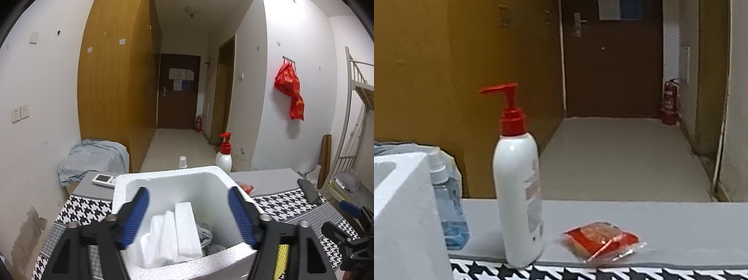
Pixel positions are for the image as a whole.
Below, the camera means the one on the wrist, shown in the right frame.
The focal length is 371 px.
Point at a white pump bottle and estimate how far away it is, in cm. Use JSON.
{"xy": [519, 193], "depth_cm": 37.4}
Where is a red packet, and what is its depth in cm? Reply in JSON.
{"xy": [601, 241], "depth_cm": 40.9}
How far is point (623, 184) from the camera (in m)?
2.402
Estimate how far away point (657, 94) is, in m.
3.711
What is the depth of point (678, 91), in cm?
352.9
